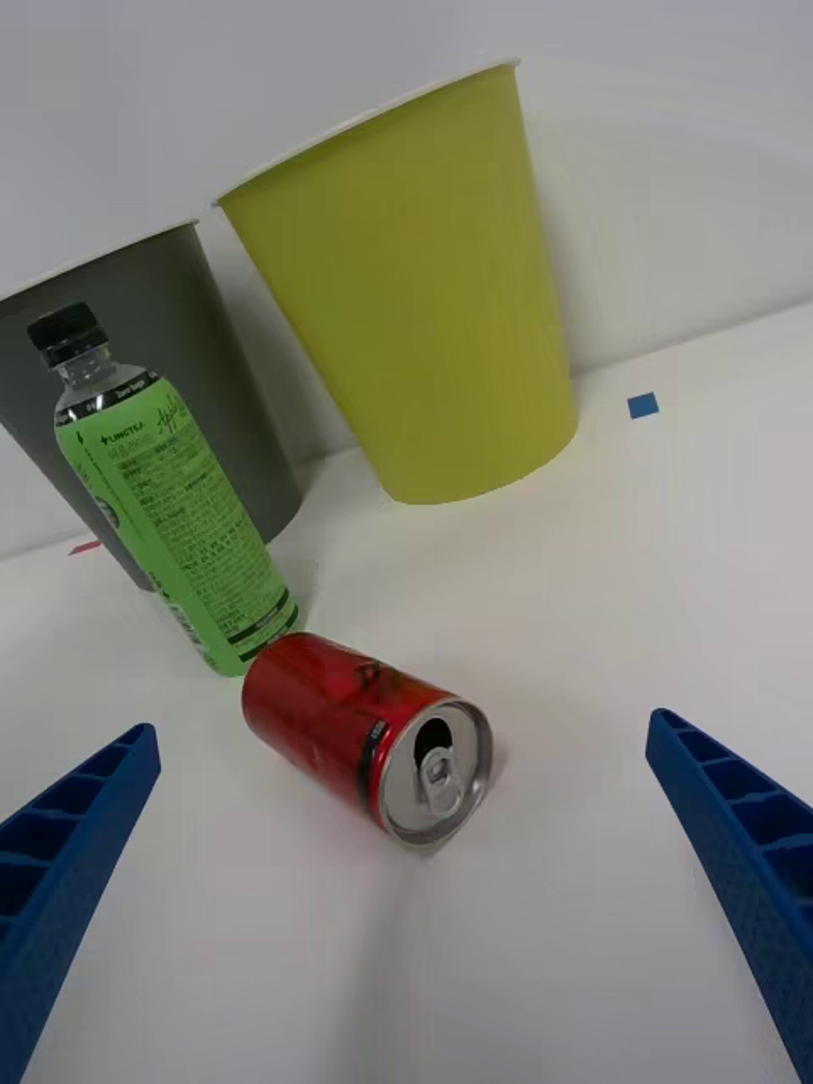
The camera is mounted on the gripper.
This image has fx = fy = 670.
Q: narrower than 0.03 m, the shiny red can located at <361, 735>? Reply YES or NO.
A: NO.
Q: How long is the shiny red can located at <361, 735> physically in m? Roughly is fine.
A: 0.11 m.
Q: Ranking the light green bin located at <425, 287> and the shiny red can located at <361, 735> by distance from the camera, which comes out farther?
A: The light green bin.
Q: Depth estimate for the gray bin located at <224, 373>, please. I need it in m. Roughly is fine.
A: 0.48 m.
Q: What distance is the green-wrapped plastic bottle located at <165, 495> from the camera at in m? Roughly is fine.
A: 0.33 m.
